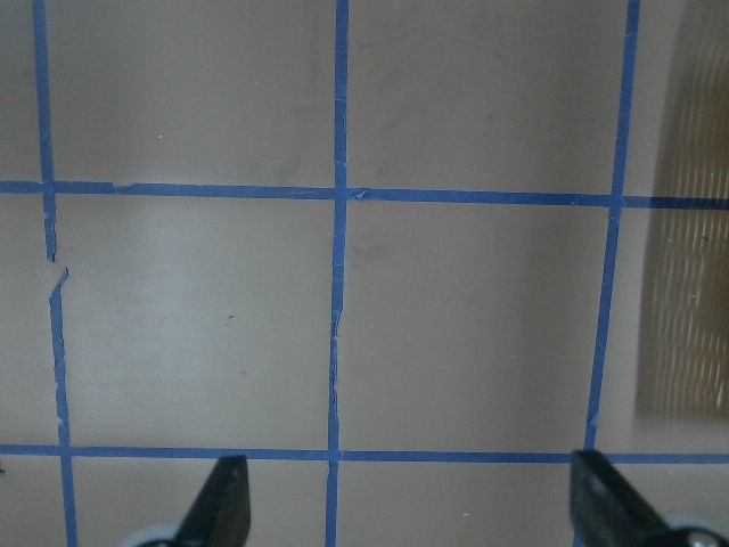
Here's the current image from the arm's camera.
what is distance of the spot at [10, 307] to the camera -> 46.2 cm.
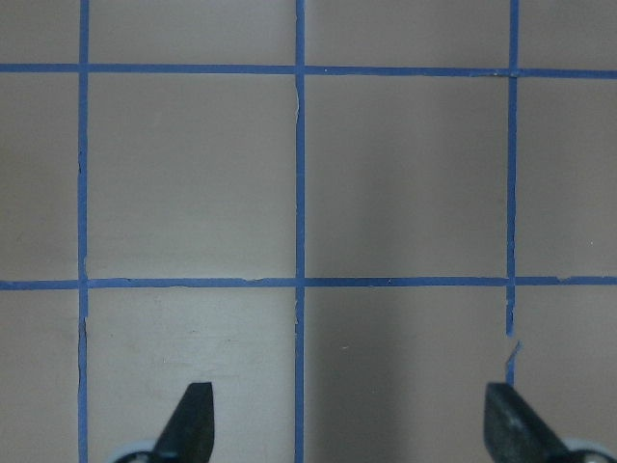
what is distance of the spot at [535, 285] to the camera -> 51.2 cm.
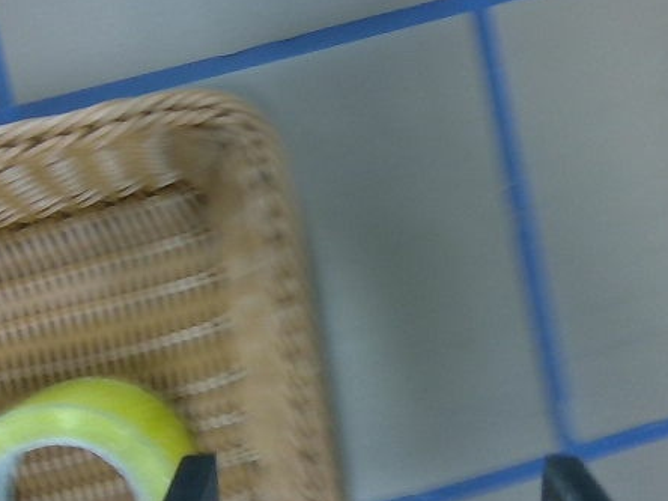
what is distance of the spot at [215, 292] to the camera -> 37.3 cm.
